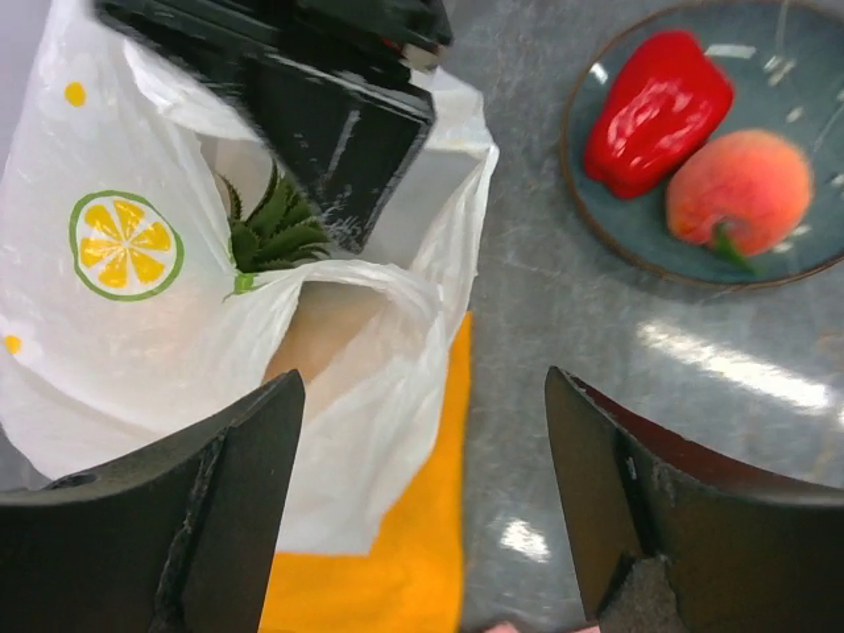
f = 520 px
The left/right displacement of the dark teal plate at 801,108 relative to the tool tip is ten inches to the right.
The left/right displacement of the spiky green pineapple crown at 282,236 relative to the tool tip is four inches to the left.
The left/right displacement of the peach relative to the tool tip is seven inches to the right.
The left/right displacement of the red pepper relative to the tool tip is six inches to the right.
